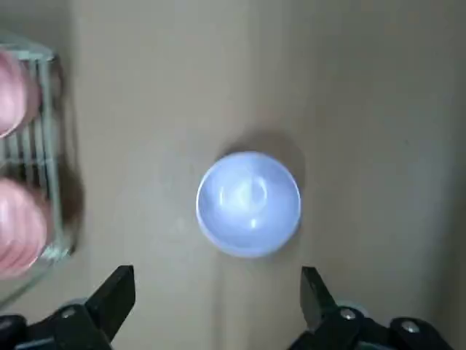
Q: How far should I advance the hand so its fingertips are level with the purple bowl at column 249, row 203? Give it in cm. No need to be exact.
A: 26
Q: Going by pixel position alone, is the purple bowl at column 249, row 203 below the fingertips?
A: no
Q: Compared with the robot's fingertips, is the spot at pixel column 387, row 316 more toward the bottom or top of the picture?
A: bottom
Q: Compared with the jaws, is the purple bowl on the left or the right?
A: right
